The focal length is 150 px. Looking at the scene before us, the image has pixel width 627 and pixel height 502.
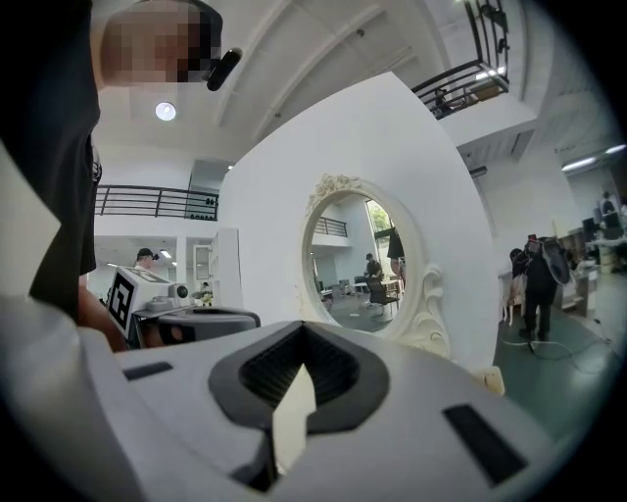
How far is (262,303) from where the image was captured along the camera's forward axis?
3.928 feet

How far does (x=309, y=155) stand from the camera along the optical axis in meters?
0.776

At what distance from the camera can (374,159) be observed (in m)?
0.481

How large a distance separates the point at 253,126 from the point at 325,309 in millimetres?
5735

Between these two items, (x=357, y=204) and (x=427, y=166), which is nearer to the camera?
(x=427, y=166)

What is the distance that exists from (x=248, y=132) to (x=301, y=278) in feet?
18.624

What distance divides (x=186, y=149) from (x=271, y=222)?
5.022 metres

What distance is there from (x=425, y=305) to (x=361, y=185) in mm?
429

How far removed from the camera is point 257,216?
1.313 metres

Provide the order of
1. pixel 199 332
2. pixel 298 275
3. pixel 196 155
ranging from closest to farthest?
pixel 199 332, pixel 298 275, pixel 196 155

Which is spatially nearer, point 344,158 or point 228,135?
point 344,158

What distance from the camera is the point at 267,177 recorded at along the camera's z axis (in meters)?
1.179

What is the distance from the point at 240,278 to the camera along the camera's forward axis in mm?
1716

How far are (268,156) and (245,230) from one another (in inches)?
32.01

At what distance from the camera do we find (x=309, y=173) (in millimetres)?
771

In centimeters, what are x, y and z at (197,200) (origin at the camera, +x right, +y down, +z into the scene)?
(-296.3, -128.9, 323.6)

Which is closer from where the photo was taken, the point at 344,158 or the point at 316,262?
the point at 344,158

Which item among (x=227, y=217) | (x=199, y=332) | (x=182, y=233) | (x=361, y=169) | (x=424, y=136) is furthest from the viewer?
(x=182, y=233)

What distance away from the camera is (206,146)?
11.612 ft

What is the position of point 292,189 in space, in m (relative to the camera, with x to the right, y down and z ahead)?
(-0.113, -0.374, 0.885)

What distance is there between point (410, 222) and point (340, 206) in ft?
1.039

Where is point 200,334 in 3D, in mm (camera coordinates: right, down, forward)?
(-102, 79, 108)

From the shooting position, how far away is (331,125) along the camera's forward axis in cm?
64.6
